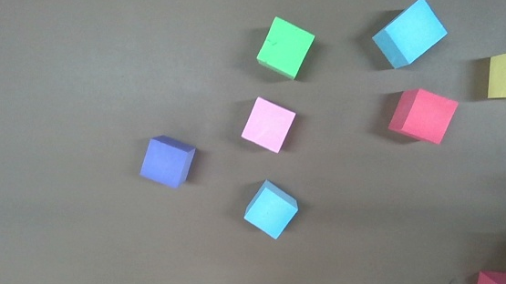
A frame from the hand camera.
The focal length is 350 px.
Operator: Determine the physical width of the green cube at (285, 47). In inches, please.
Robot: 2.3 in
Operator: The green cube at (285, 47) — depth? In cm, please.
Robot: 48.2 cm
